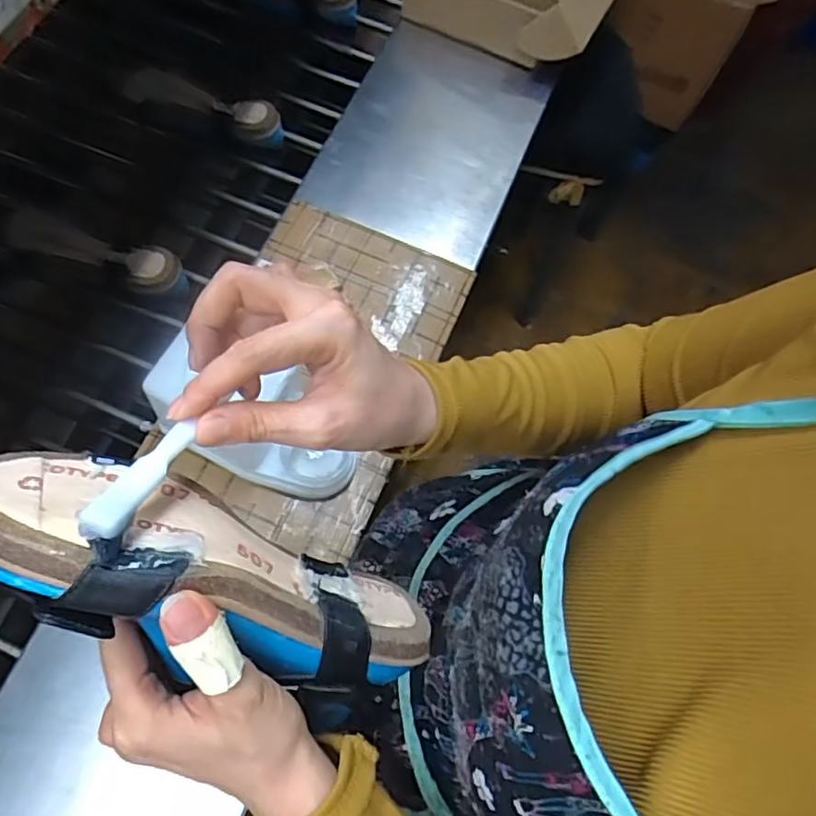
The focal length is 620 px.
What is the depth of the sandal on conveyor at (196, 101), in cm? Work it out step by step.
Opposite edges: (122, 84), (285, 132)
Real span ≈ 22.0 cm
Apparent span = √((285 - 122)² + (132 - 84)²) = 170 px
Distance = focal length × real span / apparent span = 620 × 22.0 / 170 = 80.2 cm
